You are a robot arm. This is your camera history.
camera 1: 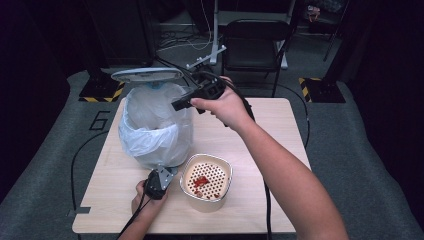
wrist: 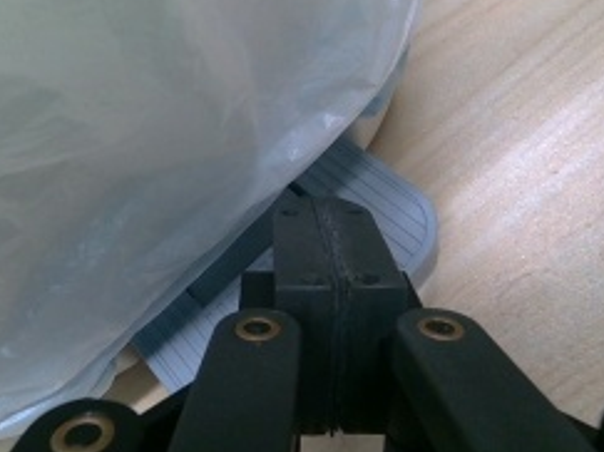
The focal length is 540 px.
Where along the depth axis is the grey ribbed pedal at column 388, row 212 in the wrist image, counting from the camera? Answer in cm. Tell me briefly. Around 12.1 cm.
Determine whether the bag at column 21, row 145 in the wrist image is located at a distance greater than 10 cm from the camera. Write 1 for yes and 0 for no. 0
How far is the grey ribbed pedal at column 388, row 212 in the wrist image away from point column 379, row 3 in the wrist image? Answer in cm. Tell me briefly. About 4.5 cm.
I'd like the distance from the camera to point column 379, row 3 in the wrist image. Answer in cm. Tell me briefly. I'd say 9.5 cm.
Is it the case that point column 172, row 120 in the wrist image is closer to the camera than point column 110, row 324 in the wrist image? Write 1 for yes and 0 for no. 1
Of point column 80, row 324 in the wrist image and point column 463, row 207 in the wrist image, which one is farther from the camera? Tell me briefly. point column 463, row 207 in the wrist image
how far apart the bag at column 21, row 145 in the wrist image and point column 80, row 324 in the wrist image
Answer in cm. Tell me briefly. approx 4.7 cm
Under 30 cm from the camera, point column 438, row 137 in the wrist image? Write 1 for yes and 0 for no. 1
